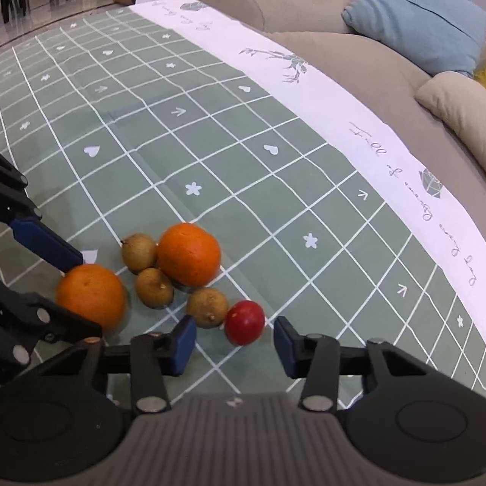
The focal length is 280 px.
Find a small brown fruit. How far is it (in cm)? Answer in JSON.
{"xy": [154, 289], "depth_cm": 17.4}
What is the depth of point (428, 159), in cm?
35.0
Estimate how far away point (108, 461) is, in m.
0.03
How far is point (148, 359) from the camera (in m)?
0.08
